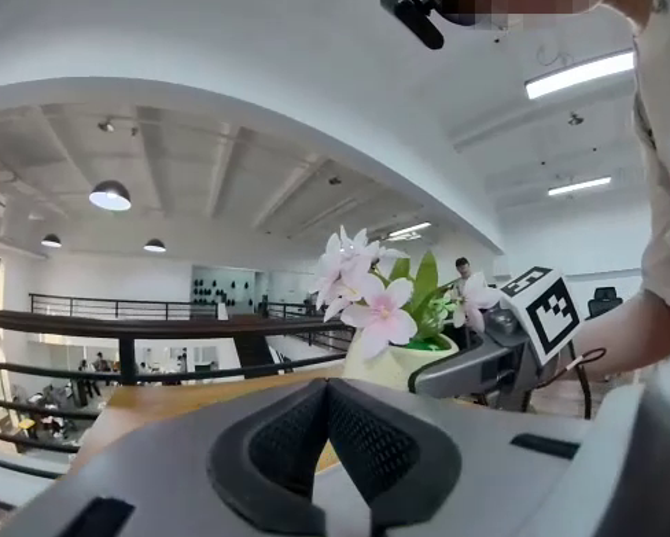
**Question:** At what distance from the camera does the spot at (297, 94) appear?
a) 3 feet b) 6 feet c) 4 feet d) 2 feet
**Answer:** c

**Question:** Say the depth of the spot at (183, 390).
a) 2 feet b) 1 foot c) 4 feet d) 8 feet
**Answer:** a

**Question:** Guess how far the spot at (345, 95) is from the lens.
a) 8 feet b) 5 feet
**Answer:** b

**Question:** Distance, the pale pot at (389, 366) to the spot at (390, 230)?
a) 31 feet b) 20 feet c) 48 feet
**Answer:** b

